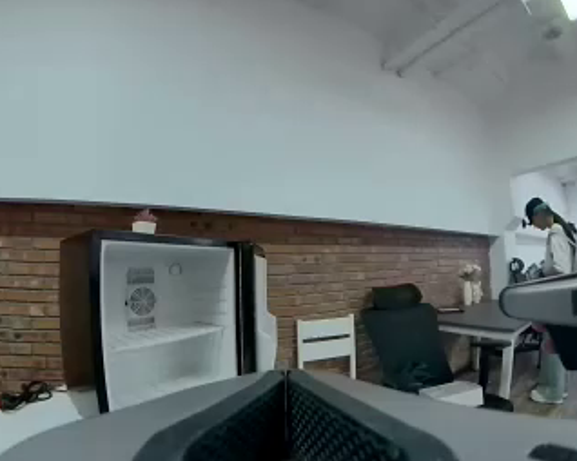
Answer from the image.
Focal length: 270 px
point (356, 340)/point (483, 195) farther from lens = Point (483, 195)
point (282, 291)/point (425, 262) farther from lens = Point (425, 262)
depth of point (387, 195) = 1.87 meters
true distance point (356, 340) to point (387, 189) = 1.05 meters
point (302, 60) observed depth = 1.67 meters
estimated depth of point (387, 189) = 1.88 meters
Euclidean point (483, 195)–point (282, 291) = 2.66 meters
